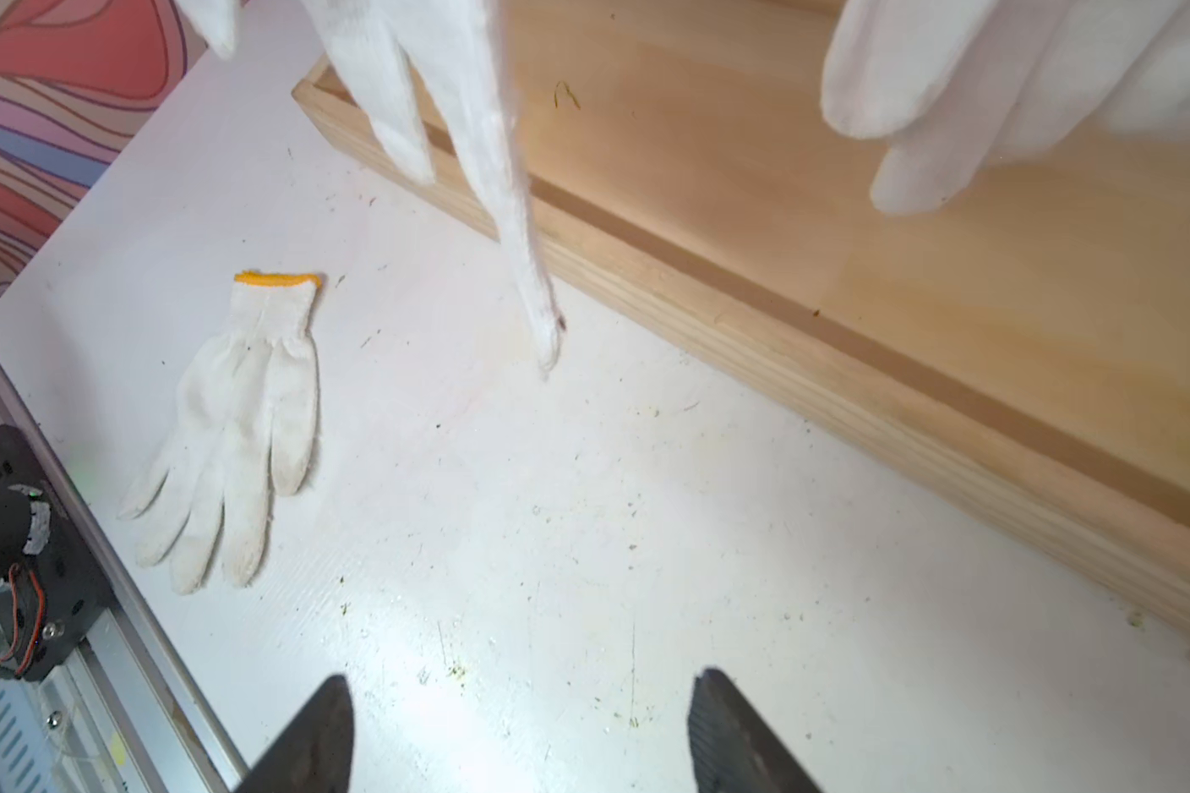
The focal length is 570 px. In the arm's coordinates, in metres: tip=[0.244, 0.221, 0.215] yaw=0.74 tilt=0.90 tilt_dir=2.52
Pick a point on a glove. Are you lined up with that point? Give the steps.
Glove: pixel (248, 388)
Spot straight below the gripper: (641, 665)
Gap right in the image: about -0.256 m
Gap up in the image: about 0.160 m
Image right, in the arm's axes = (cos(yaw), sin(yaw)) = (cos(0.74), sin(0.74)) = (0.738, 0.674)
Image up, in the arm's axes = (-sin(yaw), cos(yaw)) = (-0.674, 0.738)
Move = gap right * image right + gap up * image up = -0.256 * (0.738, 0.674) + 0.160 * (-0.674, 0.738) = (-0.297, -0.054) m
Goal = tip + move = (0.244, 0.221) + (-0.297, -0.054) = (-0.053, 0.167) m
Distance to move = sqrt((-0.297)^2 + (-0.054)^2) = 0.302 m
Lined up (within 0.02 m)? 0.302 >= 0.02, so no
